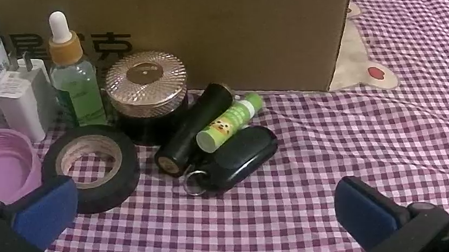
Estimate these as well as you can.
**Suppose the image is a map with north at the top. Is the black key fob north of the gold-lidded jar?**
no

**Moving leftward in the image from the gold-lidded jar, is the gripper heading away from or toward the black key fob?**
away from

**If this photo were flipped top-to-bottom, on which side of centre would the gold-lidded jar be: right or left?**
left

